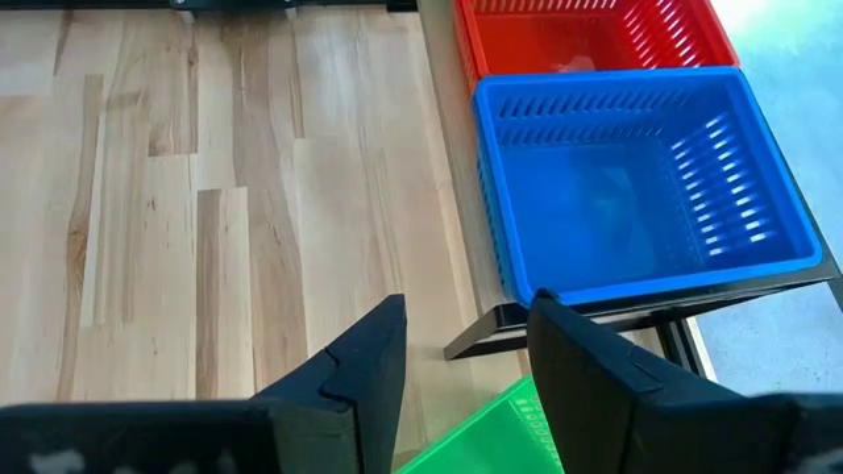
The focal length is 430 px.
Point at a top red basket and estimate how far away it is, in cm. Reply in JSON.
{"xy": [522, 37], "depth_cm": 36.6}
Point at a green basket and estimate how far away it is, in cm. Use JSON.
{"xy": [502, 441], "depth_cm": 35.5}
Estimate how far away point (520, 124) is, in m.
0.277
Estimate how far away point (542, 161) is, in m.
0.302
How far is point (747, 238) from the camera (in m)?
0.249
